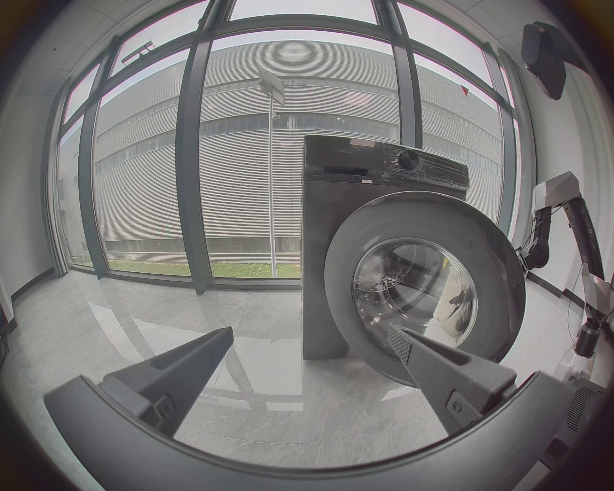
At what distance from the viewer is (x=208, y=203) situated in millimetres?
1018

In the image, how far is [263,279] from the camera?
1211 millimetres

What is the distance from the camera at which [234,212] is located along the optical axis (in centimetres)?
105.0

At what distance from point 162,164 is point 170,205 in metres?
0.317

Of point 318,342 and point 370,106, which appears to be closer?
point 318,342

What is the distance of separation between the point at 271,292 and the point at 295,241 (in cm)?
39.8

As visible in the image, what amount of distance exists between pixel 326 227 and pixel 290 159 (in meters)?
0.727

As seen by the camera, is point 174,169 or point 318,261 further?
point 174,169

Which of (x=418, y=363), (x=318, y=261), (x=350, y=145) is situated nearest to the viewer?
(x=418, y=363)

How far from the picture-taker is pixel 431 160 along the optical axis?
393mm

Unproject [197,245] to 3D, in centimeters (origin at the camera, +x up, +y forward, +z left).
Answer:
(-0.6, 101.3, 74.3)

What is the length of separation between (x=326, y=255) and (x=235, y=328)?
2.255 ft

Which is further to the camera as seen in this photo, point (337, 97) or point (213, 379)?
point (337, 97)

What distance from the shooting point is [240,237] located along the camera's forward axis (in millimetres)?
1106

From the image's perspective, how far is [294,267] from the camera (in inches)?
46.90

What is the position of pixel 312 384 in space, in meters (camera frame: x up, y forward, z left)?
(-0.537, 0.521, -0.022)

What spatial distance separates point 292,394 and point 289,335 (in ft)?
1.004

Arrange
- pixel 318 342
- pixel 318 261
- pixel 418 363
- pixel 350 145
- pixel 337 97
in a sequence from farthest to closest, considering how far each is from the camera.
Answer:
pixel 337 97 → pixel 318 342 → pixel 318 261 → pixel 350 145 → pixel 418 363

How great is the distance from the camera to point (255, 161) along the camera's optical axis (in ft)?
3.137

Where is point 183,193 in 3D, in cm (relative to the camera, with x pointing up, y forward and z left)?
(31.7, 84.6, 74.8)

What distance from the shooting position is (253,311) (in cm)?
93.6

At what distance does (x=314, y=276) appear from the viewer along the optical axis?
487mm

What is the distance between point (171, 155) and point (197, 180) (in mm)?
312
